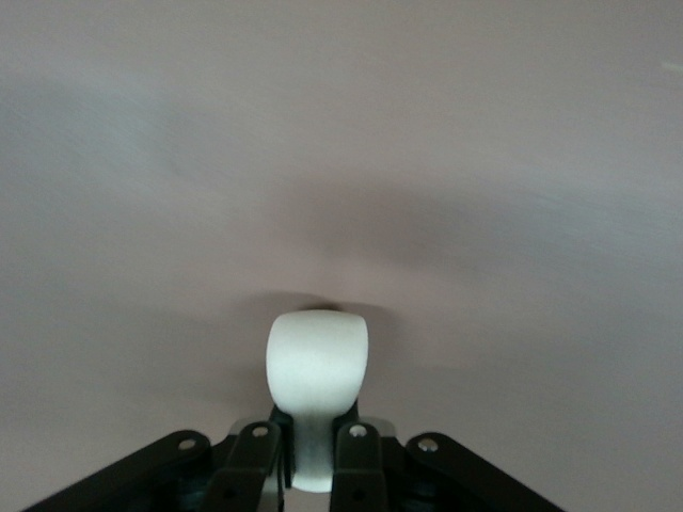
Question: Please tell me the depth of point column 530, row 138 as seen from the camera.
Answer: 151 millimetres or so.

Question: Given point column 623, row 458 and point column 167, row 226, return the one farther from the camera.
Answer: That would be point column 623, row 458.

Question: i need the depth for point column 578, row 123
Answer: Depth: 151 millimetres.

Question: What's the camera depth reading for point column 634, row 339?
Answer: Somewhere near 168 millimetres.

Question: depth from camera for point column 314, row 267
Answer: It's 159 millimetres away.

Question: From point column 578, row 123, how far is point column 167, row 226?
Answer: Straight line: 157 millimetres.

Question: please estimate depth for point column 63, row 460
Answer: Roughly 172 millimetres.

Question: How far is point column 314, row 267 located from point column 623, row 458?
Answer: It's about 158 millimetres.

